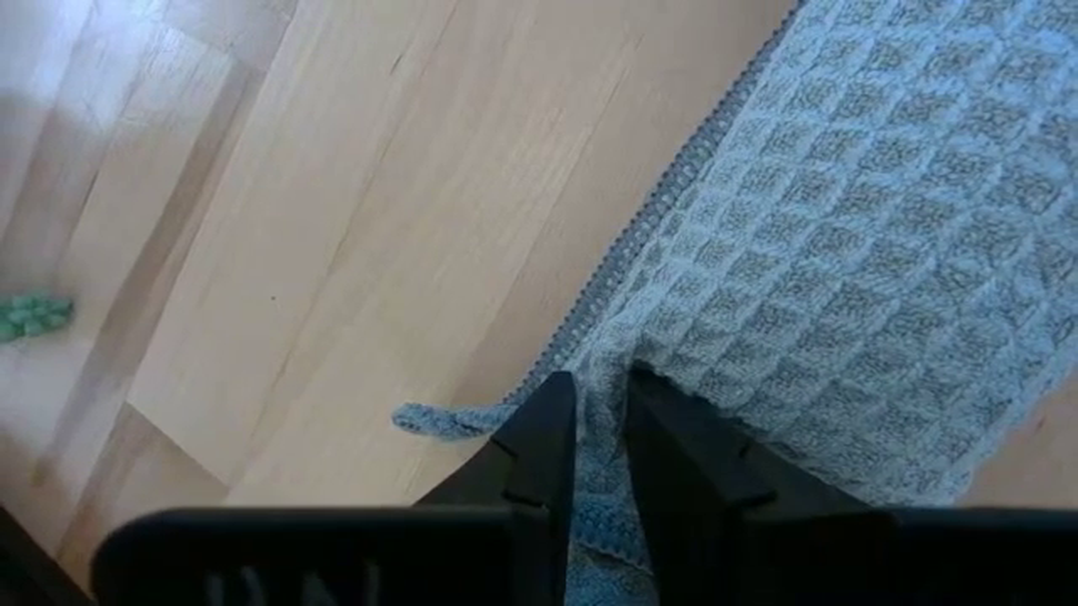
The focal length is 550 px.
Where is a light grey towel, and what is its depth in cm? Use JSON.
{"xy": [836, 278], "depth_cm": 8.3}
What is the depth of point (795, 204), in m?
0.089
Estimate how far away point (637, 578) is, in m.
0.103
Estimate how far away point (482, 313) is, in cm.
12.6
